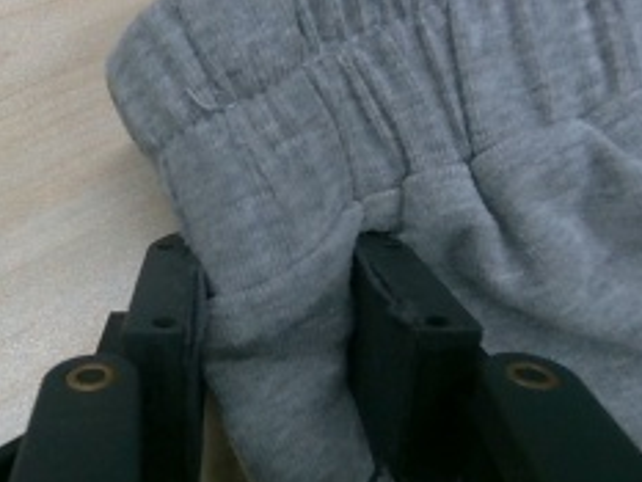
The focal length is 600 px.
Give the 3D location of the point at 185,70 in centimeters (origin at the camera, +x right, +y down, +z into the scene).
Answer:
(-1.8, -2.3, 7.8)

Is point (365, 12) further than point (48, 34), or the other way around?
point (48, 34)

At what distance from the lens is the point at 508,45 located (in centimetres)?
9.9

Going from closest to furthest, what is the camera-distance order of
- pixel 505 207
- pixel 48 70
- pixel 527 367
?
pixel 527 367, pixel 505 207, pixel 48 70

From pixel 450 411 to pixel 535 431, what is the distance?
0.015 m

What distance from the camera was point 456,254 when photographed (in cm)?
9.4

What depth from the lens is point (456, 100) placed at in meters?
0.094

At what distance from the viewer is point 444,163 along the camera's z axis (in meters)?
0.094

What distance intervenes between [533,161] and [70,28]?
9.8 cm

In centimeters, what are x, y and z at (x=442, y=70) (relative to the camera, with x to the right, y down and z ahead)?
(1.8, -2.6, 9.4)

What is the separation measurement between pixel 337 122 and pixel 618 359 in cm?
5.5

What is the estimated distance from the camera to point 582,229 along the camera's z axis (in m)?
0.097

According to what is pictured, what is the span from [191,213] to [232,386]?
2.5cm

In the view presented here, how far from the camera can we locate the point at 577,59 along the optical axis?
103 millimetres

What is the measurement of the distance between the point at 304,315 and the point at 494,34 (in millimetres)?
54

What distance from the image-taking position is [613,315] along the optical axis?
95 millimetres

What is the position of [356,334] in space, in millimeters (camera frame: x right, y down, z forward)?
(5, 13, 87)

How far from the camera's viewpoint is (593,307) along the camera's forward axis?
3.70 inches

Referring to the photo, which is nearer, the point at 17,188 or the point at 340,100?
the point at 340,100

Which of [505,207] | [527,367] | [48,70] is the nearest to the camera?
[527,367]

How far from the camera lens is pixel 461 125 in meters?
0.095

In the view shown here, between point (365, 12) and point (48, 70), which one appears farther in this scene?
point (48, 70)

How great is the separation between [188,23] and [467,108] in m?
0.044
